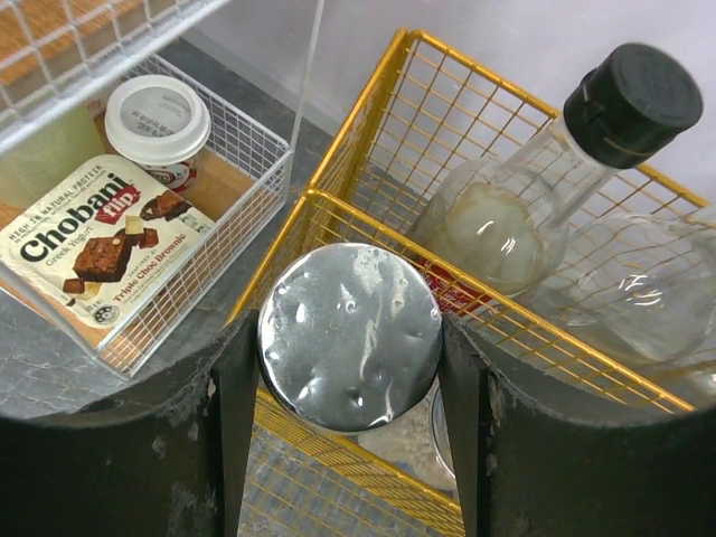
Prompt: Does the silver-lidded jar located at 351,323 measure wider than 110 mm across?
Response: No.

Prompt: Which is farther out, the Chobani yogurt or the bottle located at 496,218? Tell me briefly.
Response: The Chobani yogurt is more distant.

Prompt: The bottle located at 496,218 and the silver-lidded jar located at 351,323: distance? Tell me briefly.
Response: Around 88 mm.

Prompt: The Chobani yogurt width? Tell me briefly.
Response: About 72 mm across.

